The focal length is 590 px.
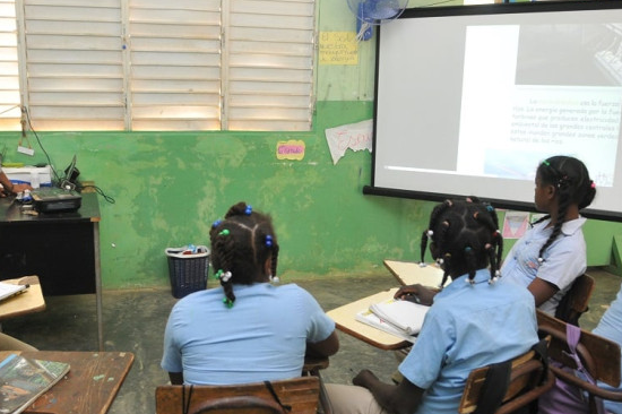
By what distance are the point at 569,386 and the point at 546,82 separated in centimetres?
267

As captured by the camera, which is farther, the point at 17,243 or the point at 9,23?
the point at 9,23

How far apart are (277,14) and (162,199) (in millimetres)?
1641

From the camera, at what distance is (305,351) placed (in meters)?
1.80

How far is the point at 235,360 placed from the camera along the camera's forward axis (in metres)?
1.51

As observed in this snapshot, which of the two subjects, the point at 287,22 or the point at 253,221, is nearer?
the point at 253,221

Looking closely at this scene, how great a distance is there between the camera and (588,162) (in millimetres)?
3937

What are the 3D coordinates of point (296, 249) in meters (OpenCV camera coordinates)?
(-0.12, 0.34, 4.81)

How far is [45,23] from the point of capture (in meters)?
4.05

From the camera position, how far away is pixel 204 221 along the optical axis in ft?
14.9

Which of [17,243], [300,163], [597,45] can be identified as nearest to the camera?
[17,243]

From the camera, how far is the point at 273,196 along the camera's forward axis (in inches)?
184

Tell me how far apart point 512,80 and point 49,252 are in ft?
10.4

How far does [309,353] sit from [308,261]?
3.02m

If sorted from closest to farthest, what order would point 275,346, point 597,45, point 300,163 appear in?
point 275,346 < point 597,45 < point 300,163

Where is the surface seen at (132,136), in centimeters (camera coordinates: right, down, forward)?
(-131, -52, 429)

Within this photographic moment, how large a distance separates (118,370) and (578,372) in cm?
139

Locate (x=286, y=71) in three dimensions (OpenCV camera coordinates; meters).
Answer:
(-0.19, -1.04, 4.61)

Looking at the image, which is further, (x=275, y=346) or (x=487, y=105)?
(x=487, y=105)

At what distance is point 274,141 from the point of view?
4.62 meters

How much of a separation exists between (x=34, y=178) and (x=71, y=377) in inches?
106

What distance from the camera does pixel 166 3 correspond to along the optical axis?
168 inches

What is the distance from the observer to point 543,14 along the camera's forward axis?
4.00 metres
